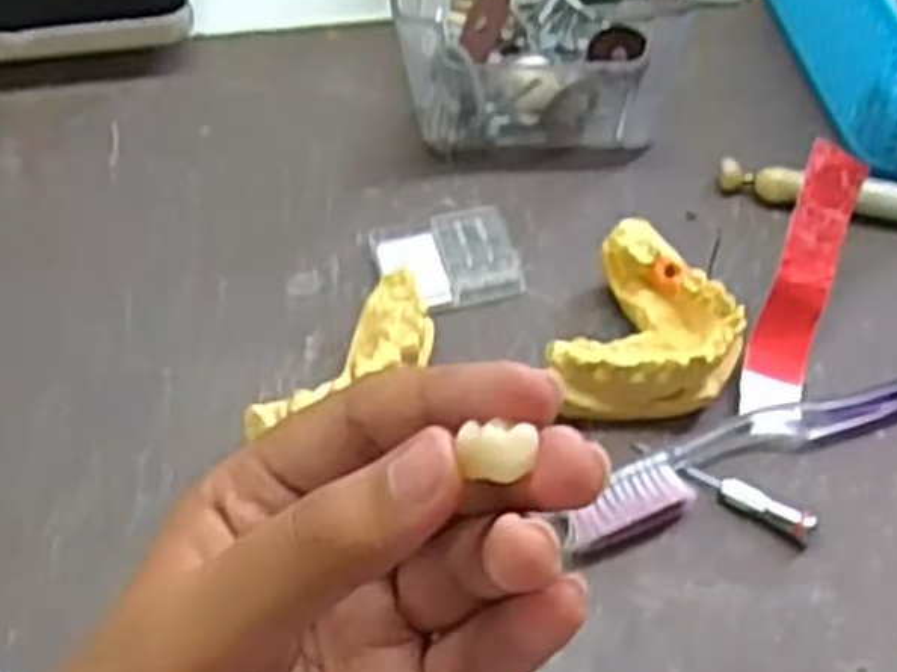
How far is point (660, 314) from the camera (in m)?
0.351
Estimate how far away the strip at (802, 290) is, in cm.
37.3
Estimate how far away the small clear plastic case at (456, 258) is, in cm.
38.8
